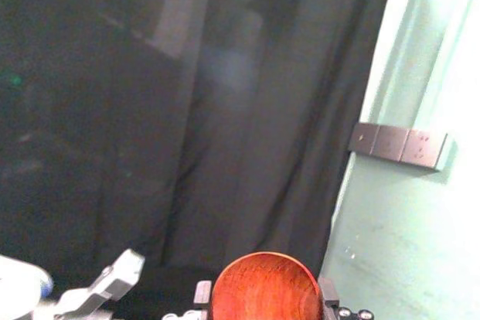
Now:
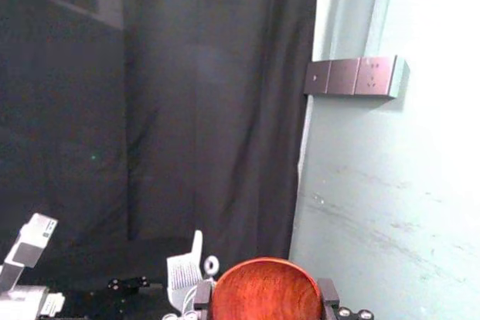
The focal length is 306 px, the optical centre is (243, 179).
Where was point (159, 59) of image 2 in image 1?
[220, 103]
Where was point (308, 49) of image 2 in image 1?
[357, 110]
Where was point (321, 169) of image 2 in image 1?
[355, 224]
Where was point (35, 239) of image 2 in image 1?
[127, 276]
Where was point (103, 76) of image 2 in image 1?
[169, 112]
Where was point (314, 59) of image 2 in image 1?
[361, 120]
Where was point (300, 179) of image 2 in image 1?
[332, 231]
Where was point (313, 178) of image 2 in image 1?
[345, 231]
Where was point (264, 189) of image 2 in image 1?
[296, 235]
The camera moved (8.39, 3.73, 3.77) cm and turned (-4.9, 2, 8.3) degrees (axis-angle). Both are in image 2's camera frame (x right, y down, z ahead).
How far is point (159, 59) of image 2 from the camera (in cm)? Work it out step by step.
In image 1: (220, 103)
Lens distortion: small
With the camera's turn undone = (220, 103) rotated by (4.9, -2, -8.3) degrees = (196, 79)
Disparity in x = 196 − 159 = 37 px
Pixels from centre = 196 − 243 = -47 px
Depth = (focal length × move right − pixels from centre × move ahead) ÷ disparity = (306 × 8.39 − (-47) × 3.77) ÷ 37 = (2567.34 − (-177.19)) ÷ 37 = 2744.53 ÷ 37 = 74.2 cm
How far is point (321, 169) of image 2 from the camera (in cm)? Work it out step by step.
In image 1: (355, 224)
Lens distortion: small
With the camera's turn undone = (355, 224) rotated by (4.9, -2, -8.3) degrees = (346, 182)
Disparity in x = 346 − 321 = 25 px
Pixels from centre = 346 − 243 = 103 px
Depth = (focal length × move right − pixels from centre × move ahead) ÷ disparity = (306 × 8.39 − 103 × 3.77) ÷ 25 = (2567.34 − 388.31) ÷ 25 = 2179.03 ÷ 25 = 87.2 cm
